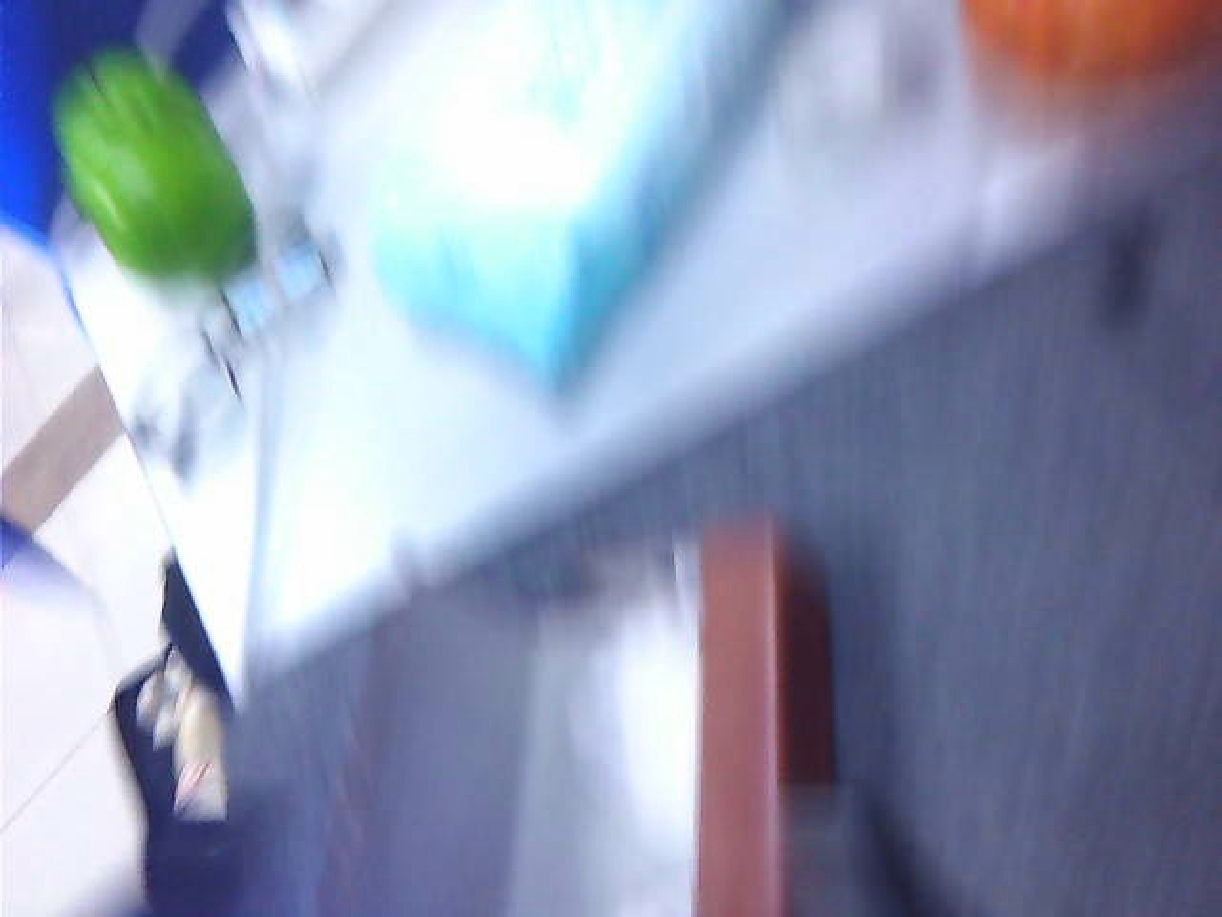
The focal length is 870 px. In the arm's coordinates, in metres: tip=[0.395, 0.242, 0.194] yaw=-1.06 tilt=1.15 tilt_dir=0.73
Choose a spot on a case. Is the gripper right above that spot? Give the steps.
Case: at (743, 726)
Going straight down, the gripper lands at: (796, 882)
Gap right in the image: about -0.008 m
Gap up in the image: about 0.029 m
Image right, in the arm's axes = (cos(yaw), sin(yaw)) = (cos(-1.06), sin(-1.06)) = (0.489, -0.872)
Image up, in the arm's axes = (-sin(yaw), cos(yaw)) = (0.872, 0.489)
Move = gap right * image right + gap up * image up = -0.008 * (0.489, -0.872) + 0.029 * (0.872, 0.489) = (0.021, 0.021) m
Target = tip + move = (0.395, 0.242) + (0.021, 0.021) = (0.416, 0.263) m
Length of the move = sqrt(0.021^2 + 0.021^2) = 0.030 m
Lined up (within 0.02 m)? 0.030 >= 0.02, so no
